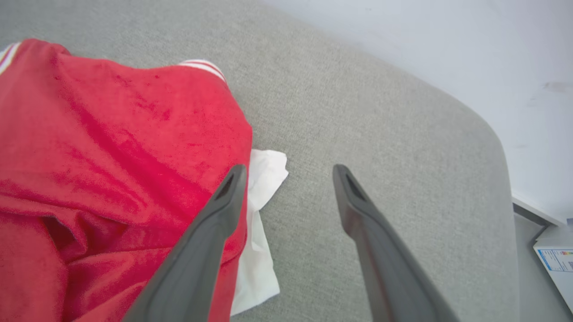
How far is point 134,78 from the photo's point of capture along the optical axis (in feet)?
0.492

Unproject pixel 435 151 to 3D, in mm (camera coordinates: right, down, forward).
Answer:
(173, -9, 248)

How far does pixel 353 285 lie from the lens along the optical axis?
170mm

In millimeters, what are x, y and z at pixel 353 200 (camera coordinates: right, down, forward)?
(27, 16, 85)

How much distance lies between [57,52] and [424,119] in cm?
37.1

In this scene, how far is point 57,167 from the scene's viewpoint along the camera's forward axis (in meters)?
0.129

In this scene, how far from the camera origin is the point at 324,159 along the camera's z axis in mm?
205

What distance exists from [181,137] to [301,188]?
0.102 m

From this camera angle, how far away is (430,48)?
1.286ft

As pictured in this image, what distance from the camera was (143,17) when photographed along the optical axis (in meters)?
0.225

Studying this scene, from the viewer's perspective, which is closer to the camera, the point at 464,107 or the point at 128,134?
the point at 128,134

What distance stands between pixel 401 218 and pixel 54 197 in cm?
26.0

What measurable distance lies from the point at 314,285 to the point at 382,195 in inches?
4.05

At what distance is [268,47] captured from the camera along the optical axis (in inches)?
9.87

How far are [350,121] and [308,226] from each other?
120mm

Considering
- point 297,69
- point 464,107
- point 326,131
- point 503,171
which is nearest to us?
point 326,131

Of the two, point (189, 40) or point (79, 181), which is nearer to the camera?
point (79, 181)

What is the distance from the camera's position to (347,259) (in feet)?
0.578

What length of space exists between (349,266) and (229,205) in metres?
0.135

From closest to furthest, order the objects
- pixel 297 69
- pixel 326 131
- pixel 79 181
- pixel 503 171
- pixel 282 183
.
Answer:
pixel 79 181 → pixel 282 183 → pixel 326 131 → pixel 297 69 → pixel 503 171

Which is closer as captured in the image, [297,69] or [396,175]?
[396,175]

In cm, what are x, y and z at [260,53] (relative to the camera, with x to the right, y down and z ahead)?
(-2.7, -11.8, 24.2)

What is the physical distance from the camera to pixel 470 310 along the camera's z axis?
0.185 m
